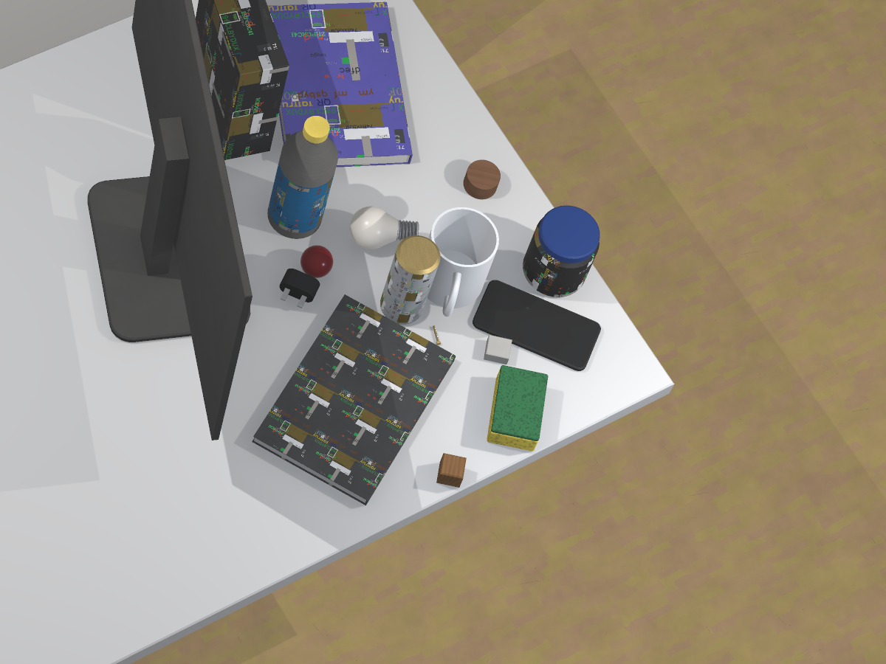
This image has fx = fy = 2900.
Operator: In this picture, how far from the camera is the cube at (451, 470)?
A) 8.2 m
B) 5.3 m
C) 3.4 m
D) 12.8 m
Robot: C)
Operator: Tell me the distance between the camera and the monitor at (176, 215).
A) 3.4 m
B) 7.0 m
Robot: A)
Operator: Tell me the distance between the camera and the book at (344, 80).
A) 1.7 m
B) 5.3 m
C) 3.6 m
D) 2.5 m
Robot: C)
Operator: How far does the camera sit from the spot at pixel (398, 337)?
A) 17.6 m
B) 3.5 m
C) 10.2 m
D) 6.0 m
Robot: B)
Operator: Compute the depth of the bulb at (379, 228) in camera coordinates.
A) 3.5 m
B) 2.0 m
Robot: A)
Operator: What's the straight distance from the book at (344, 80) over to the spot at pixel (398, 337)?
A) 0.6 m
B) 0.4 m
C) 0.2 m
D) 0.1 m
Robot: B)
